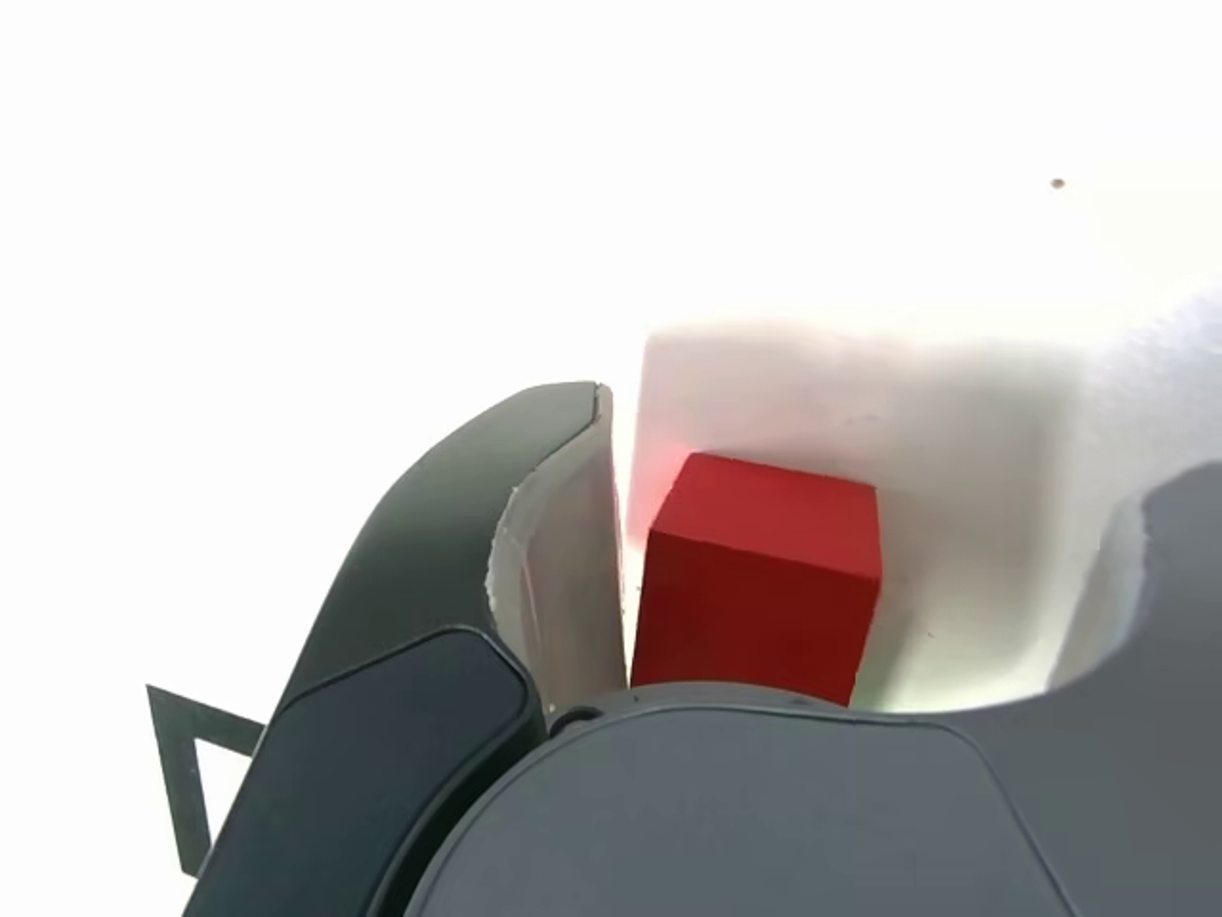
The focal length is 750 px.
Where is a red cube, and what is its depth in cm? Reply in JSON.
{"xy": [762, 583], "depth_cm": 12.5}
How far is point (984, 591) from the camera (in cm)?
15.8
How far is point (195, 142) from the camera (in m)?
0.18
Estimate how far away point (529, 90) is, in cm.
15.1
